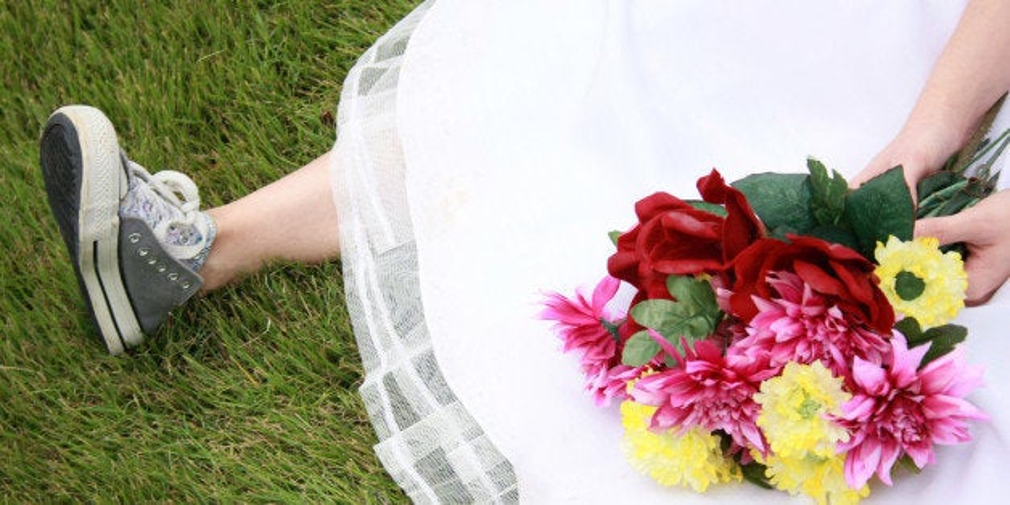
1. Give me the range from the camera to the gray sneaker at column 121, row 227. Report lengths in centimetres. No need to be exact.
190 cm
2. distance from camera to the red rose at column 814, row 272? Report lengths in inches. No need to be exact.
56 in
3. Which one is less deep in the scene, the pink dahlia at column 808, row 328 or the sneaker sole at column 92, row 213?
The pink dahlia
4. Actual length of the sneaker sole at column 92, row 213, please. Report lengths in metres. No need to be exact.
0.25 m
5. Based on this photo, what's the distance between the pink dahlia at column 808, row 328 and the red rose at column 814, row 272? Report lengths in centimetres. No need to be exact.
5 cm
